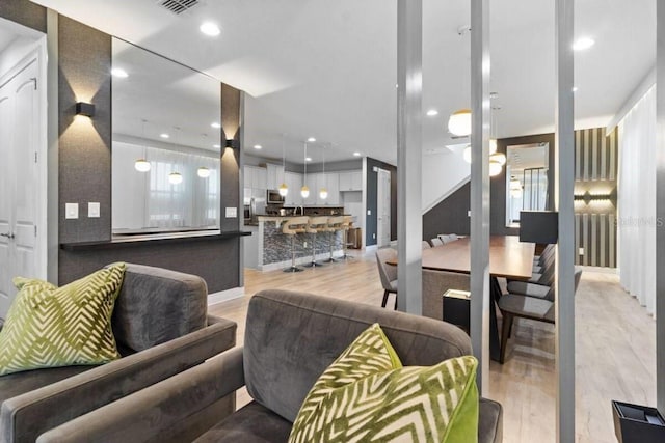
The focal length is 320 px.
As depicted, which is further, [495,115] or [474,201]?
[495,115]

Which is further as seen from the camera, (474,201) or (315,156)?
(315,156)

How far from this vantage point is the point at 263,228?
620 centimetres

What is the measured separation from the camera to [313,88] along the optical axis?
4371 millimetres

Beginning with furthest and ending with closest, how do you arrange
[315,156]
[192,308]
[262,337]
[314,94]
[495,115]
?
[315,156]
[495,115]
[314,94]
[192,308]
[262,337]

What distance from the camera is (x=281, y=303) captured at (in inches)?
47.9

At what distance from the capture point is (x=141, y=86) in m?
3.46

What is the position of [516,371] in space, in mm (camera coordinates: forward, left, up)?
(2326, -1350, -1103)

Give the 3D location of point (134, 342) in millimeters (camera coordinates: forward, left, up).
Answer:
(1532, 954, -586)

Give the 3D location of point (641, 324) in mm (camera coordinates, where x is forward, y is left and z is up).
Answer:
(3338, -3247, -1081)

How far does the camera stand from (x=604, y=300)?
14.1 ft

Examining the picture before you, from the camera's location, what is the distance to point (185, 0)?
8.16 ft

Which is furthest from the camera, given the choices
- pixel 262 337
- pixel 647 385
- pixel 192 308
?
pixel 647 385

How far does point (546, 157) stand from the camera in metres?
6.92

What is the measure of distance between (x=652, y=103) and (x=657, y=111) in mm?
4197

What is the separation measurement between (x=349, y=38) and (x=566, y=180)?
263cm

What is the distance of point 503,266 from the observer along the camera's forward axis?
8.61ft

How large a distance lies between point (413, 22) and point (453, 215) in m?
6.77

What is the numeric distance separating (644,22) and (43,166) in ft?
17.3

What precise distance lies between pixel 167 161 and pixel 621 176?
700 centimetres

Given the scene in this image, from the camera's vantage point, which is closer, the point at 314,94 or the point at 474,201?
the point at 474,201

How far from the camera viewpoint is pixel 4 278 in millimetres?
3104

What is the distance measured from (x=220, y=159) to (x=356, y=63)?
2062 millimetres
